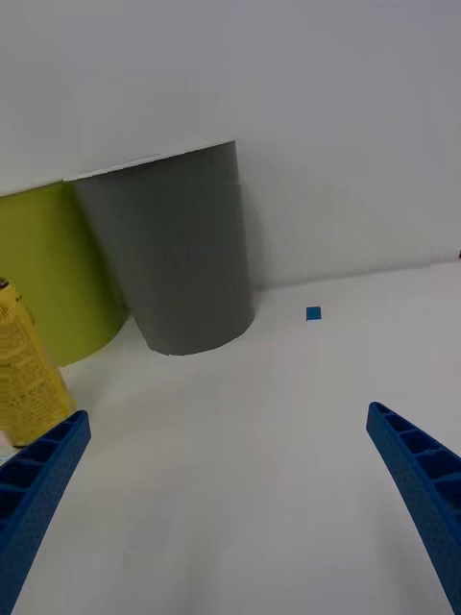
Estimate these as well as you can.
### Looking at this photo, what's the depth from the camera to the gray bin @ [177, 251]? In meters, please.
0.401 m.

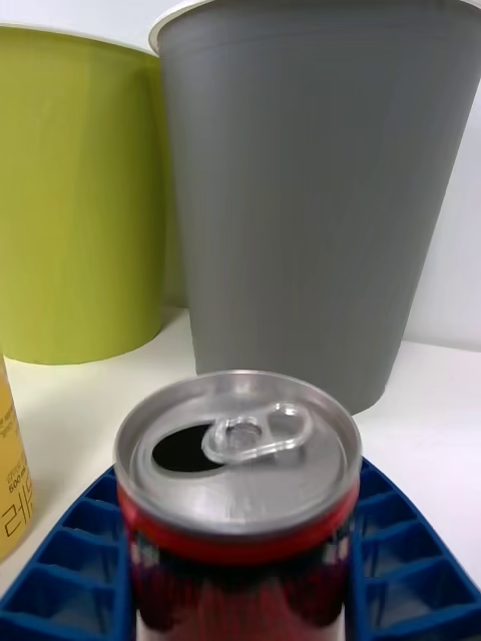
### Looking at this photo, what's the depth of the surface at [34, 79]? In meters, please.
0.231 m.

